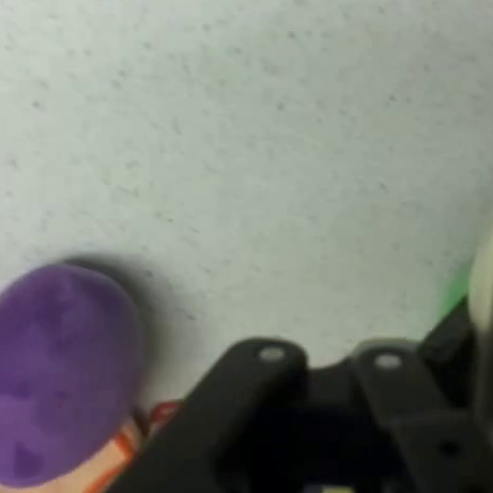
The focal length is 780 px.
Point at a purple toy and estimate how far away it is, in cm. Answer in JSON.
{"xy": [49, 373], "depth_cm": 29.7}
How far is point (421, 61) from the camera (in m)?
0.30
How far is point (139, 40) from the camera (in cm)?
29.1
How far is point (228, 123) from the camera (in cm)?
31.2
